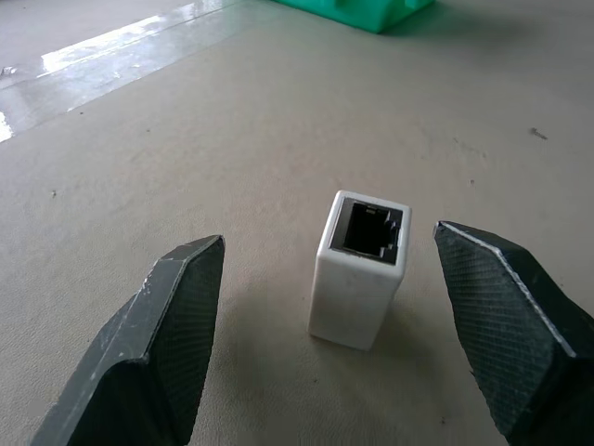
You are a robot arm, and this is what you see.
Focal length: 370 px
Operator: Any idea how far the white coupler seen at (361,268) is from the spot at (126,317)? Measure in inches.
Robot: Somewhere around 1.8 inches.
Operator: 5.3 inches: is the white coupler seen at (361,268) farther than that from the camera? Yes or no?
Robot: No
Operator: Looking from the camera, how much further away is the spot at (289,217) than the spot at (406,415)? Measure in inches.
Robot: I'd say 1.7 inches.
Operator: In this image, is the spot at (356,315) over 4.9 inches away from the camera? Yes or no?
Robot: No
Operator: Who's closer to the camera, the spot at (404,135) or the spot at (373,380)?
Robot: The spot at (373,380) is closer to the camera.
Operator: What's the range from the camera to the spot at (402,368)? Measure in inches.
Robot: Depth: 3.7 inches.
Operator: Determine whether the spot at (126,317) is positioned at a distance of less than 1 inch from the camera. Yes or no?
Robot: No
